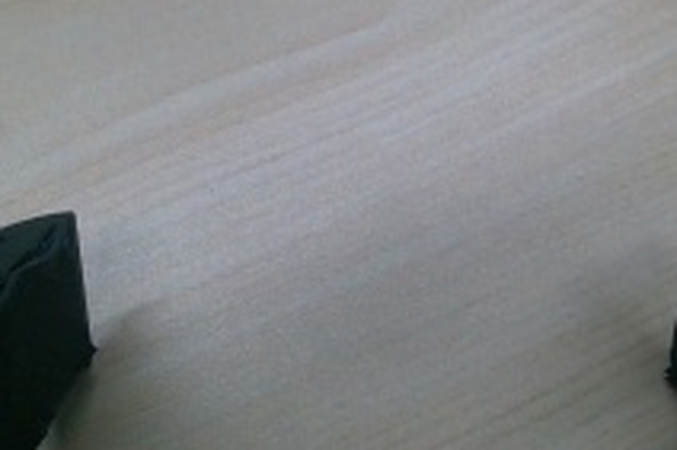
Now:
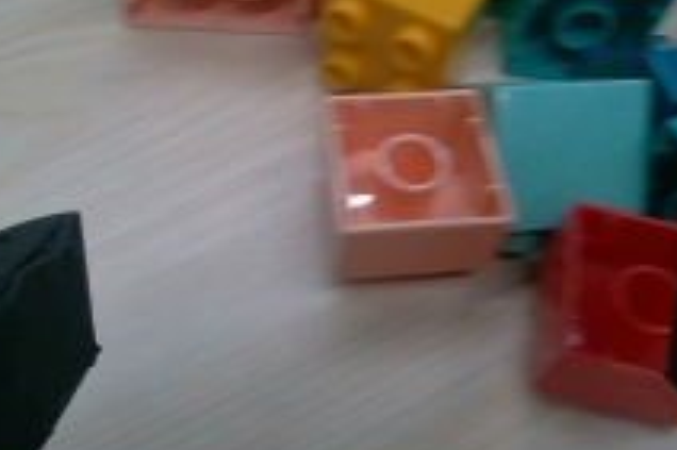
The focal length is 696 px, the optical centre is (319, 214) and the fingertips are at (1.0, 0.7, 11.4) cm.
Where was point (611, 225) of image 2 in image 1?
out of view
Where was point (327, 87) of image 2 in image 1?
out of view
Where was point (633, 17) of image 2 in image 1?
out of view
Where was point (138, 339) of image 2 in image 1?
[673, 202]
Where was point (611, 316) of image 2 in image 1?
out of view
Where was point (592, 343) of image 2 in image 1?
out of view
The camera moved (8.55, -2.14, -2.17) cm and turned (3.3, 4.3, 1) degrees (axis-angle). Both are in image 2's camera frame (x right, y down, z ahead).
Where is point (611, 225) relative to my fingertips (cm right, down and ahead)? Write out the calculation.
Match in image 1: out of view, so can't triangulate
Depth: about 13.0 cm
Right of the camera = (x - centre x) * depth / focal length = (611 - 319) * 13.0 / 696 = 5.5 cm
Down from the camera = (y - centre y) * depth / focal length = (225 - 214) * 13.0 / 696 = 0.2 cm
From the fingertips = (right, down, depth) - fingertips = (5.5, 0.2, 13.0) - (1.0, 0.7, 11.4) = (4.5, -0.5, 1.6) cm
Would the fingertips close on that exact spot? no
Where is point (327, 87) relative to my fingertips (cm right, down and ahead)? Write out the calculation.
Match in image 1: out of view, so can't triangulate
Depth: about 17.3 cm
Right of the camera = (x - centre x) * depth / focal length = (327 - 319) * 17.3 / 696 = 0.2 cm
Down from the camera = (y - centre y) * depth / focal length = (87 - 214) * 17.3 / 696 = -3.2 cm
From the fingertips = (right, down, depth) - fingertips = (0.2, -3.2, 17.3) - (1.0, 0.7, 11.4) = (-0.8, -3.9, 5.9) cm
Would the fingertips close on that exact spot? no
